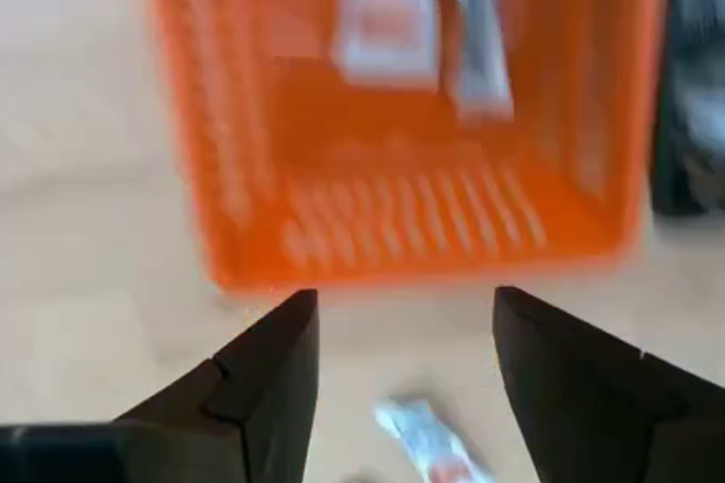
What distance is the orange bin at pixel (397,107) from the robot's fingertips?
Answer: 8.7 cm.
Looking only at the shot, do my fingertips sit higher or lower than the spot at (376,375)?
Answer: Higher.
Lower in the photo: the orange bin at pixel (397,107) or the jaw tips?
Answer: The jaw tips.
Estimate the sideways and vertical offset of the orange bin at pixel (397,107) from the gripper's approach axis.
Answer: Right by 0.4 cm, up by 2.8 cm.
